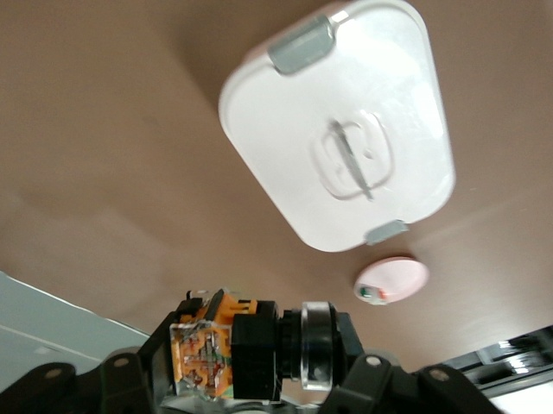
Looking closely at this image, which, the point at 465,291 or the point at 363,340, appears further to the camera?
the point at 363,340

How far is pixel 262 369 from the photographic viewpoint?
0.123 metres

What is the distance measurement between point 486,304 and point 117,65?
112.5 cm

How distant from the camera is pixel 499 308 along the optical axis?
1.039 metres

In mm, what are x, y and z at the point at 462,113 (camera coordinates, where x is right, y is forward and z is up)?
(312, 566, 166)

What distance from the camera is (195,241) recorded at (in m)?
0.707

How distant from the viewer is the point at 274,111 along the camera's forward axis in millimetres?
371

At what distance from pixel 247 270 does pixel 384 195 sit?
42.0 centimetres

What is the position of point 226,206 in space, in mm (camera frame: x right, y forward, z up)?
(-102, 652, 8)

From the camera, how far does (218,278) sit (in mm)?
797

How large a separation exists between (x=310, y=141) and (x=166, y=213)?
14.45 inches

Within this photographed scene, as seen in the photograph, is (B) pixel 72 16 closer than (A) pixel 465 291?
Yes

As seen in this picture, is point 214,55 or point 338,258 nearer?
point 214,55

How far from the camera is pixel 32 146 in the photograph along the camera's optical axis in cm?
53.0

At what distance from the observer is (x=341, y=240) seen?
524mm

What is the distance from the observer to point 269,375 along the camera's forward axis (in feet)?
0.405

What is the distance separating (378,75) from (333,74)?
0.161 ft
